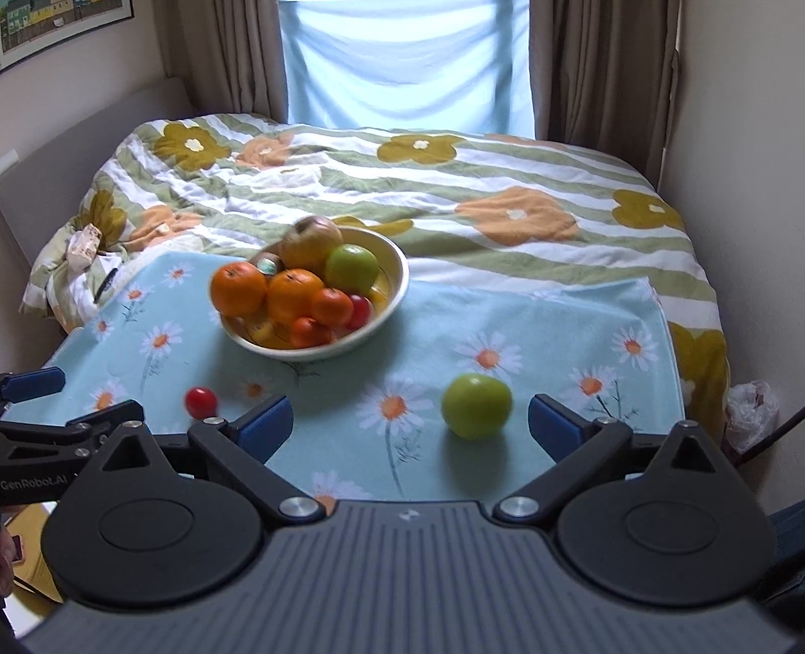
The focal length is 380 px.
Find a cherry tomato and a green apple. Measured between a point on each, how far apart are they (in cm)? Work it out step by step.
Cherry tomato: at (199, 400), depth ≈ 27.9 cm
Green apple: at (476, 405), depth ≈ 25.1 cm
Offset in the image plane ≈ 22.6 cm
Depth offset = 27.9 - 25.1 = 2.8 cm
Total distance = √(offset in the image plane² + depth offset²) = √(22.6² + 2.8²) = 22.8 cm
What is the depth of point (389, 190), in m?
0.96
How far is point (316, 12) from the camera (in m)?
1.21
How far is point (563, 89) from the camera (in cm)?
115.6
